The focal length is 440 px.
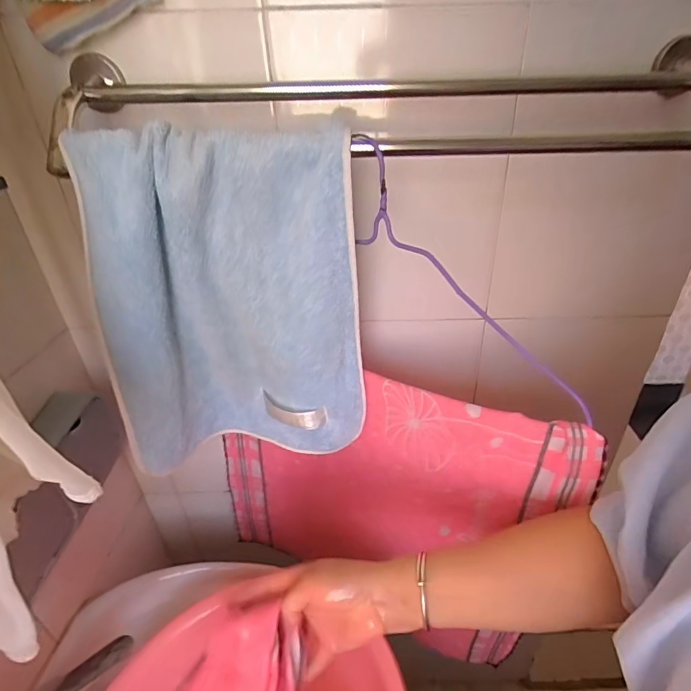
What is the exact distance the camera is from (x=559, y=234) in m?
0.536

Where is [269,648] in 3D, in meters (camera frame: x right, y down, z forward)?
(-0.066, 0.263, 0.373)

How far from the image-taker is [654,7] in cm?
43.4

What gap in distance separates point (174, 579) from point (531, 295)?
65.0 centimetres

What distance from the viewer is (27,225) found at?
21.60 inches

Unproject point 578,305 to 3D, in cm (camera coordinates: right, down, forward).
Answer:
(31.7, -5.3, 58.1)

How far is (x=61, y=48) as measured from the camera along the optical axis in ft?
1.469

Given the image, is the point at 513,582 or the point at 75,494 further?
the point at 513,582

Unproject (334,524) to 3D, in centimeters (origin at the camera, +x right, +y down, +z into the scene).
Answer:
(-1.6, 28.3, 68.1)

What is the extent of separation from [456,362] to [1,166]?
0.583 meters

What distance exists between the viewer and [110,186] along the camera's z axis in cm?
39.1

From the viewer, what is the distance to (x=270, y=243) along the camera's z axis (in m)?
0.432

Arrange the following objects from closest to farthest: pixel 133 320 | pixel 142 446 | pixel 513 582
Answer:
pixel 513 582, pixel 133 320, pixel 142 446

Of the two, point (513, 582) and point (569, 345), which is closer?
point (513, 582)

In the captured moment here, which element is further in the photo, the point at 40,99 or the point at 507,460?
the point at 40,99

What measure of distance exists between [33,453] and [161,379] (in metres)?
0.193

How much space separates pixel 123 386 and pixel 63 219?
0.810ft

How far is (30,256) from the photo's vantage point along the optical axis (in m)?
0.565

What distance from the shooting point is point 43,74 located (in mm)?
468

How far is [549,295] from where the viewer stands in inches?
22.85

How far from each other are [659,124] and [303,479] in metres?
0.643

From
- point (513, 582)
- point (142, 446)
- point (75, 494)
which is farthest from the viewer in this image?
point (142, 446)

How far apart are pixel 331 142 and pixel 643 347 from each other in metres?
0.530
